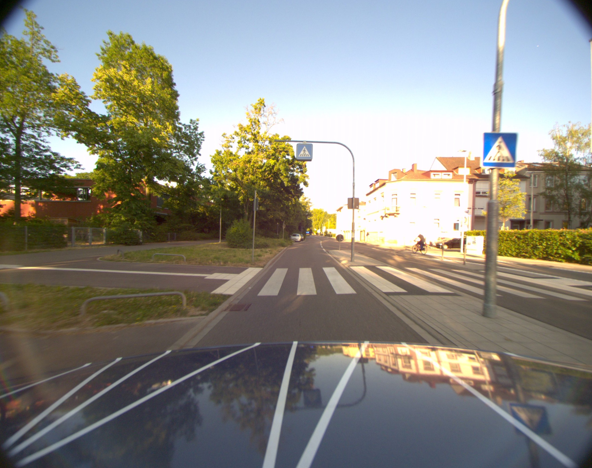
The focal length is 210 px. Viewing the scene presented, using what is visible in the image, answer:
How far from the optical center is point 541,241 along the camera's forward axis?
13426 millimetres

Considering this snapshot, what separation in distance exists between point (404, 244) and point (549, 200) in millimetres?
21167

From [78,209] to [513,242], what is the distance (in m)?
51.7

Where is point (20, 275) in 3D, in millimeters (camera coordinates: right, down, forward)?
(-9296, 1382, 7071)

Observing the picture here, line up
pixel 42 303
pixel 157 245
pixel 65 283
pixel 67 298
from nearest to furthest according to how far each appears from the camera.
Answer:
pixel 42 303
pixel 67 298
pixel 65 283
pixel 157 245

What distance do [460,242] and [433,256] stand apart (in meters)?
5.94

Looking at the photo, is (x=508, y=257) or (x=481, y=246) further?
(x=481, y=246)

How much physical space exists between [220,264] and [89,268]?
5023mm

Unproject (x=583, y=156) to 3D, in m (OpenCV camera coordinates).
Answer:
(39.39, -10.64, 29.08)

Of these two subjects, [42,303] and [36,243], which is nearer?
[42,303]

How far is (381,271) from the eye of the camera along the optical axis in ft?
28.5

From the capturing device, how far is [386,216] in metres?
32.0

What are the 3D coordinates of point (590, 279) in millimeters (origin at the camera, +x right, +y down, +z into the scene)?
(11024, 1693, 7871)

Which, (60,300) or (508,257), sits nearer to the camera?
(60,300)

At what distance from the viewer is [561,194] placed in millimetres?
32569

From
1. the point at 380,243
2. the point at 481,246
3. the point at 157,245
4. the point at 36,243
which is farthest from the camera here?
the point at 380,243

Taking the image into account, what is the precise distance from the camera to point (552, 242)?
1159cm

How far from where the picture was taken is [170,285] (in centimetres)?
647

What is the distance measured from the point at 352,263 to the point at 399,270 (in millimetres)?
2230

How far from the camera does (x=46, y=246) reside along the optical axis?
13862mm

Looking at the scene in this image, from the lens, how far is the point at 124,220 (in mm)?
20649

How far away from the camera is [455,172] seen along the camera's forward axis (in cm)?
3425

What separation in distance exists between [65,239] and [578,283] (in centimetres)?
2726
